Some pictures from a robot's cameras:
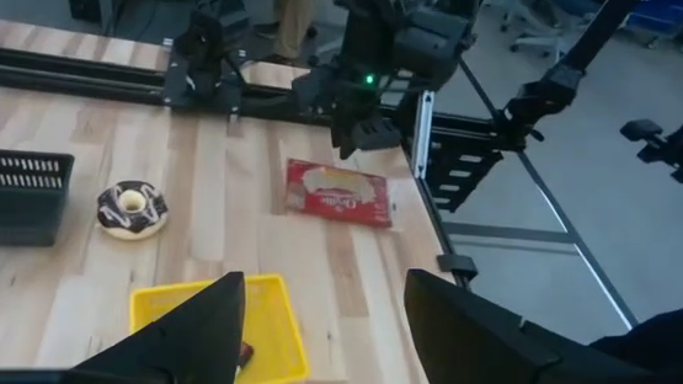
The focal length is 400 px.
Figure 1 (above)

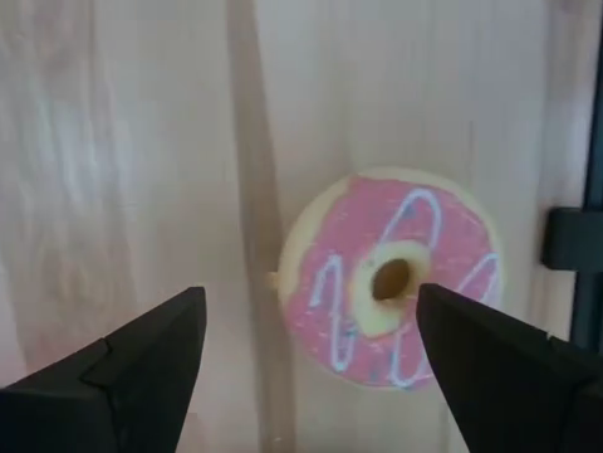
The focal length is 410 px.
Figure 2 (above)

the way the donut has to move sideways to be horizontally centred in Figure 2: left.
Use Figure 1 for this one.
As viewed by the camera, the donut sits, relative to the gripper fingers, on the left.
